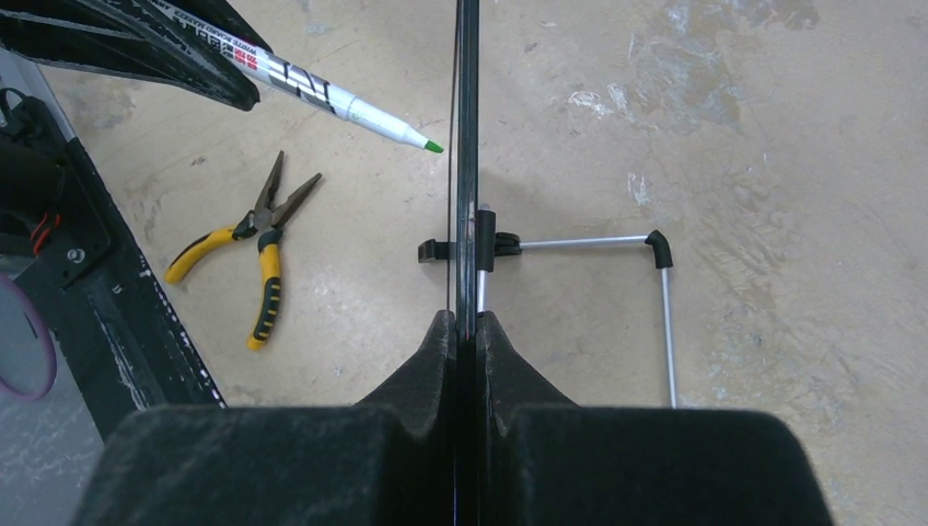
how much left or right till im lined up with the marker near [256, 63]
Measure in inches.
2.8 inches left
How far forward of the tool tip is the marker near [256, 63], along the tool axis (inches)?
about 3.1 inches
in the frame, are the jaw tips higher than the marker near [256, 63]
no
